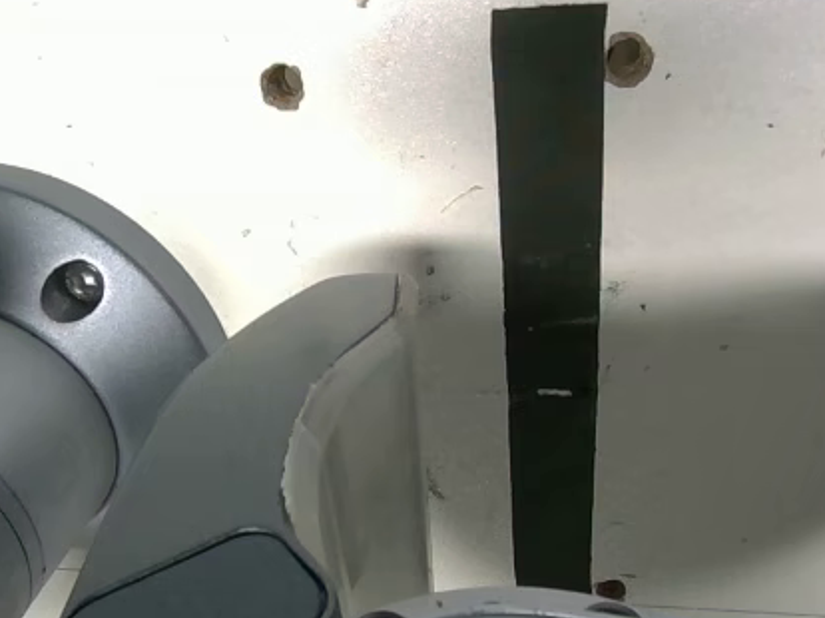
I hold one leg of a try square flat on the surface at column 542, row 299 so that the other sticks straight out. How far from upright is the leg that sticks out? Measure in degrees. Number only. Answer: 0
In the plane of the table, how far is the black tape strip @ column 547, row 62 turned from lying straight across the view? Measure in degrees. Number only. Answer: 84
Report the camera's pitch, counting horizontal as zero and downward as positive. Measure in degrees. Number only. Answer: 60
